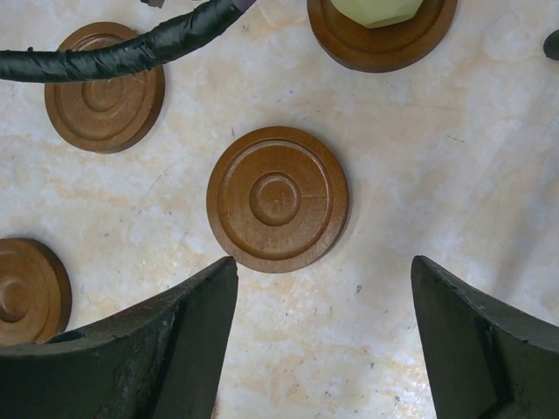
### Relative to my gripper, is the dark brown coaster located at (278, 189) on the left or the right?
left

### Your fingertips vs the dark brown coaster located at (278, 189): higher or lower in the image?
lower

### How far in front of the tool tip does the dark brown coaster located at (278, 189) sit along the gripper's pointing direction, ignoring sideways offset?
117 mm

